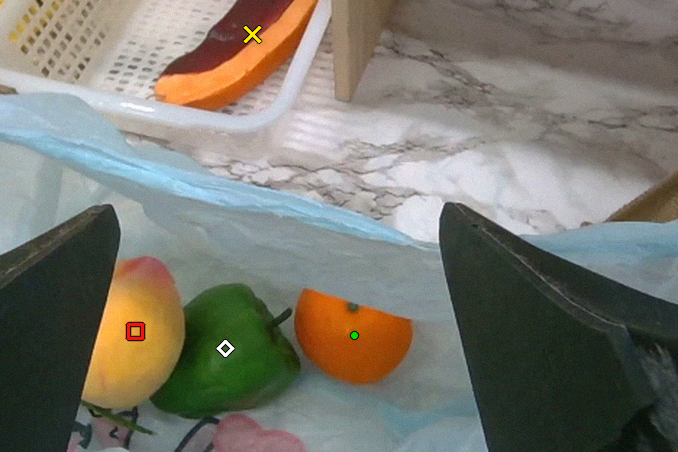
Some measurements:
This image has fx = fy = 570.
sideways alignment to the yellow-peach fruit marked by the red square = 3 inches left
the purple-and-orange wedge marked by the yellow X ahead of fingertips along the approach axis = 13 inches
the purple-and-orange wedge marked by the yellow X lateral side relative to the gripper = left
